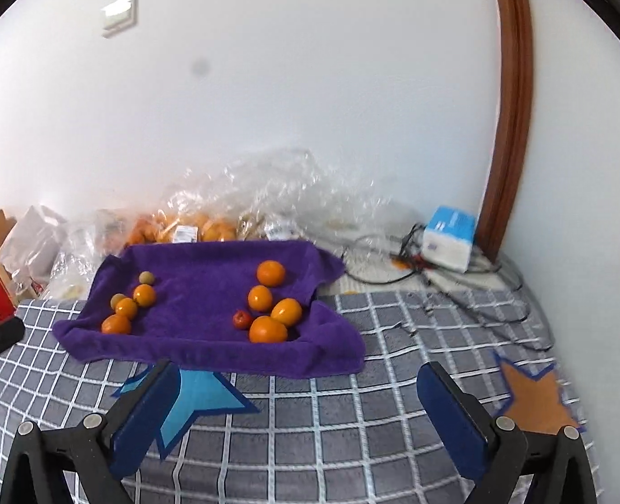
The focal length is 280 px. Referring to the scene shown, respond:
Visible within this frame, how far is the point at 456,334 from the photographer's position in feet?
1.040

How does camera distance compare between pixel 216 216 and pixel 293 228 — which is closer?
pixel 293 228

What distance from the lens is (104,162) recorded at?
0.493 metres

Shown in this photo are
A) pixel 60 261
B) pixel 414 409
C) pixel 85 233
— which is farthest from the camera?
pixel 85 233

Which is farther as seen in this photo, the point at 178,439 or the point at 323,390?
the point at 323,390

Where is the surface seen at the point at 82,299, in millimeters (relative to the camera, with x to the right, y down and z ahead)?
(-384, 68, 349)

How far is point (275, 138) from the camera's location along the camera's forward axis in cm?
50.0

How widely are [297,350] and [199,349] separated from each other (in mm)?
105

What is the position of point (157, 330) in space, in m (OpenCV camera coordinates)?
(-0.196, 0.097, 0.309)

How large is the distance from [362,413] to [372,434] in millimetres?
25

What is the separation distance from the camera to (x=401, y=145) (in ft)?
1.650

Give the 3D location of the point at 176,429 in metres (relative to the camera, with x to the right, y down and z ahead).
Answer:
(-0.131, 0.170, 0.208)

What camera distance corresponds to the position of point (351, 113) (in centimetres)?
47.4

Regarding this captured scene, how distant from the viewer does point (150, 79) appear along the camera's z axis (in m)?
0.412

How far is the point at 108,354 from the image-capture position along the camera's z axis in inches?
10.34

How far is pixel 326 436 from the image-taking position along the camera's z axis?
8.46 inches

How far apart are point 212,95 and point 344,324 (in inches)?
18.35

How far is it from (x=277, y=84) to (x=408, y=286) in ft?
1.371

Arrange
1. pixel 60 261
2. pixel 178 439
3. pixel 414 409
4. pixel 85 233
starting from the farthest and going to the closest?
pixel 85 233 → pixel 60 261 → pixel 414 409 → pixel 178 439

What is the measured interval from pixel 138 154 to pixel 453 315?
663 millimetres

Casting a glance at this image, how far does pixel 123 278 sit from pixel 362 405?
0.401m

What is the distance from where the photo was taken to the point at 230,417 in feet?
0.750

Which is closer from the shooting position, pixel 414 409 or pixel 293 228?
pixel 414 409
